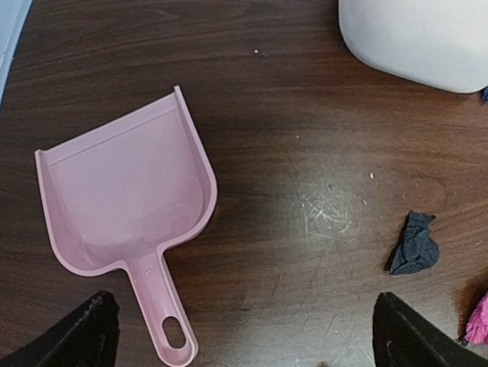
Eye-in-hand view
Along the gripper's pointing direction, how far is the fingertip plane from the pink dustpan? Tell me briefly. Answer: Approx. 15.1 cm.
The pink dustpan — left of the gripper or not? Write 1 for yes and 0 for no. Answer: 1
